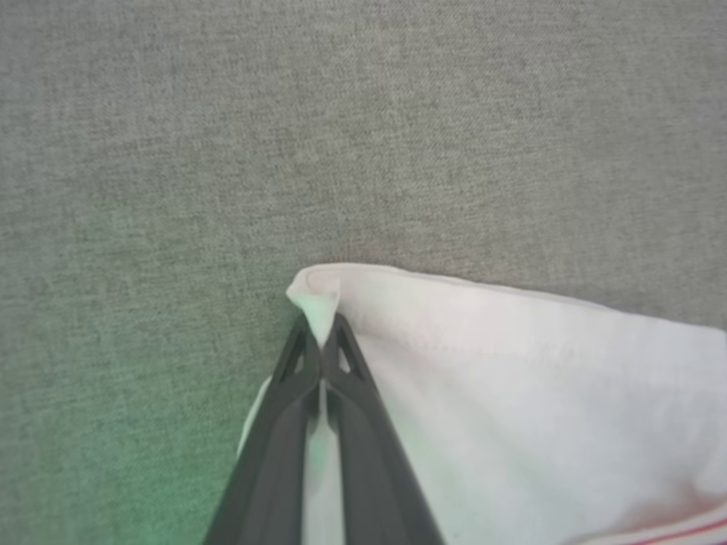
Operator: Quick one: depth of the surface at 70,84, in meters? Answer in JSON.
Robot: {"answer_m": 0.088}
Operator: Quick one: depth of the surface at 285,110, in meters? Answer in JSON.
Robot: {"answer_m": 0.100}
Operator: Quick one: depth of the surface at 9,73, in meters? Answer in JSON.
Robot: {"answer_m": 0.084}
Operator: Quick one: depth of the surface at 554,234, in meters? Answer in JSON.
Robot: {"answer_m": 0.118}
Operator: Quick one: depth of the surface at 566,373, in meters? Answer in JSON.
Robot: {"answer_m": 0.114}
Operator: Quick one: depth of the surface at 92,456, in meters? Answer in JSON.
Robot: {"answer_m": 0.091}
